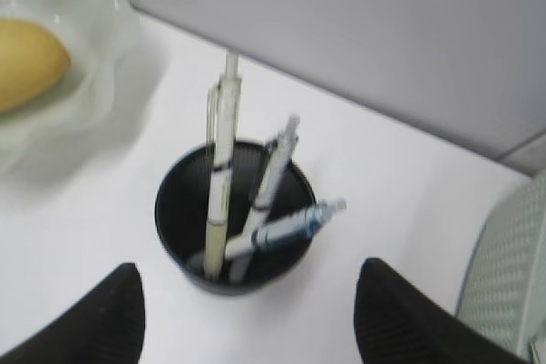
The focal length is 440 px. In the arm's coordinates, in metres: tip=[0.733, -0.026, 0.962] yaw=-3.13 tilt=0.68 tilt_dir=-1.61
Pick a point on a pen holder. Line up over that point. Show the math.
Pen holder: pixel (184, 191)
Going straight down, the gripper lands at: (236, 306)
Error right in the image ≈ -0.031 m
Error up in the image ≈ 0.061 m
Image right, in the arm's axes = (cos(yaw), sin(yaw)) = (cos(-3.13), sin(-3.13)) = (-1.000, -0.012)
Image up, in the arm's axes = (-sin(yaw), cos(yaw)) = (0.012, -1.000)
Move = error right * image right + error up * image up = -0.031 * (-1.000, -0.012) + 0.061 * (0.012, -1.000) = (0.032, -0.061) m
Target = tip + move = (0.733, -0.026) + (0.032, -0.061) = (0.765, -0.087) m
Distance to move = sqrt(0.032^2 + (-0.061)^2) = 0.069 m
Lined up already (within 0.02 m)? 0.069 >= 0.02, so no
